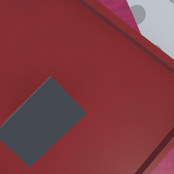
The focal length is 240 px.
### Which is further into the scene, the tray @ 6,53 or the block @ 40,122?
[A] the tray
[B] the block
A

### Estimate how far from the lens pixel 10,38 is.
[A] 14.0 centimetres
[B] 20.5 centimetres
B

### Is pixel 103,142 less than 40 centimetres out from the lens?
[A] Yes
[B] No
A

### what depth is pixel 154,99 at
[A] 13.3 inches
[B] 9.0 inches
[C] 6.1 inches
B

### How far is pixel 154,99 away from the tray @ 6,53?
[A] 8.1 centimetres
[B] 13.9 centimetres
B

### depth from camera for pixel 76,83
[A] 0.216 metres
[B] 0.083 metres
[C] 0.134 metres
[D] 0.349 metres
A

